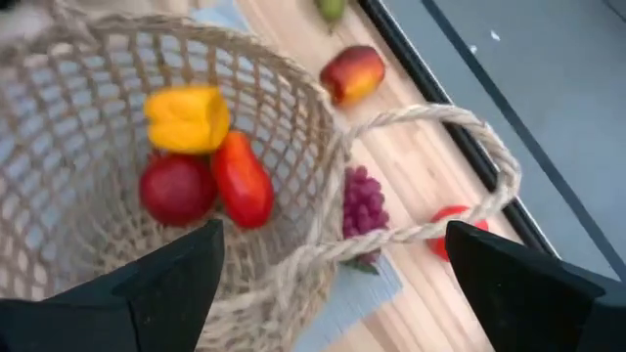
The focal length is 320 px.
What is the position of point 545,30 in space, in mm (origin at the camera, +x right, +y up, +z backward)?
(1299, 818, -1741)

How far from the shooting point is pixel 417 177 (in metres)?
0.462

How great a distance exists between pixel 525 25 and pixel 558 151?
0.720 m

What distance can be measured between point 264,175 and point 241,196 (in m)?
0.037

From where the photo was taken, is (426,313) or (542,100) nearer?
(426,313)

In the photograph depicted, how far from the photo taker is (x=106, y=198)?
373mm

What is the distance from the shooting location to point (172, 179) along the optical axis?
0.338 metres

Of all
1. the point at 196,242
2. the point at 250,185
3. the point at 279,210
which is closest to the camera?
the point at 196,242

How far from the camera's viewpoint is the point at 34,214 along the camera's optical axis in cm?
32.8

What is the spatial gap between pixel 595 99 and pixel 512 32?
0.578m

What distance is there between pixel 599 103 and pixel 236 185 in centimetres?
216.8

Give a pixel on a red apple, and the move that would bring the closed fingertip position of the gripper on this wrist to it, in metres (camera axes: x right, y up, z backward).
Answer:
(176, 188), offset (-0.155, 0.007, -0.229)

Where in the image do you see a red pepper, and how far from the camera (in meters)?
(243, 181), 0.337 meters

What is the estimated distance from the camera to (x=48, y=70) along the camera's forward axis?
27.3 centimetres

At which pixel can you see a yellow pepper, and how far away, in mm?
(186, 117), 297 mm

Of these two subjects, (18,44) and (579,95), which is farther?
(579,95)

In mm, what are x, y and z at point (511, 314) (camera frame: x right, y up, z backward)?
(50, -34, -78)

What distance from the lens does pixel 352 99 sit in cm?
43.2

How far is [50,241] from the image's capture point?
34.6 cm

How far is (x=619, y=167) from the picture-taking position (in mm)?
1619
